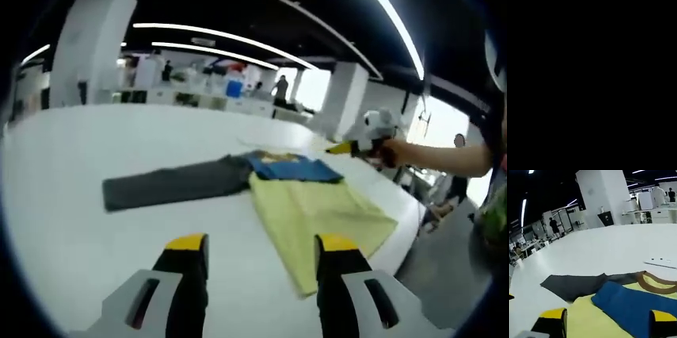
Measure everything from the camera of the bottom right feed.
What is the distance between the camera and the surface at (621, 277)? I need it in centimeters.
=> 33.3 centimeters
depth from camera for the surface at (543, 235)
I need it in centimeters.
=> 562.4 centimeters
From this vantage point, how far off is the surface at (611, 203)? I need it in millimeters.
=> 2445 millimeters
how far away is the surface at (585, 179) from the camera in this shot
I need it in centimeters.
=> 265.3 centimeters
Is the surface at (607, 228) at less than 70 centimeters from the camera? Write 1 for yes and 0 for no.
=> 0
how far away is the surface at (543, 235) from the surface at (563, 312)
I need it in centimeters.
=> 627.0 centimeters
